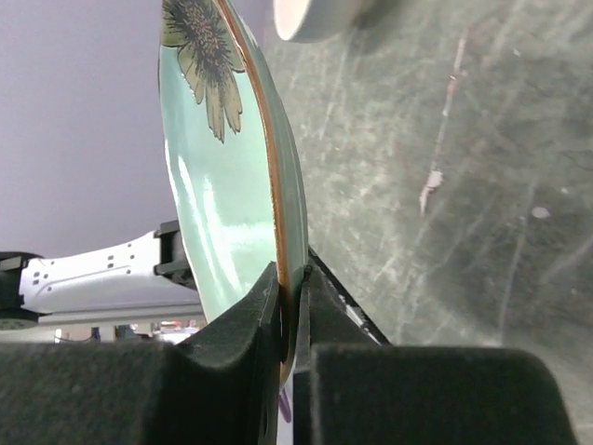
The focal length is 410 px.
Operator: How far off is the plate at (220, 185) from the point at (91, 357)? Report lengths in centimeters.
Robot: About 17.9 cm apart.
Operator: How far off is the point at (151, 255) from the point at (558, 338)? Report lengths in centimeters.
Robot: About 43.1 cm apart.
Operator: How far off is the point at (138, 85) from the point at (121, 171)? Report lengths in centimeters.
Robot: About 15.7 cm apart.
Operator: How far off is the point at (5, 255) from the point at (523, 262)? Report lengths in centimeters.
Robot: About 60.0 cm apart.
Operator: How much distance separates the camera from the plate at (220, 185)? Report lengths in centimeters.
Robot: 21.0 cm from the camera.
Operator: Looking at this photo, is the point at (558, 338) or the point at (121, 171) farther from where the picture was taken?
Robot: It's the point at (121, 171).
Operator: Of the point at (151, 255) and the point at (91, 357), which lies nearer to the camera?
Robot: It looks like the point at (91, 357) is nearer.
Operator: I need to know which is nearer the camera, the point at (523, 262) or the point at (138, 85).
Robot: The point at (523, 262) is closer to the camera.
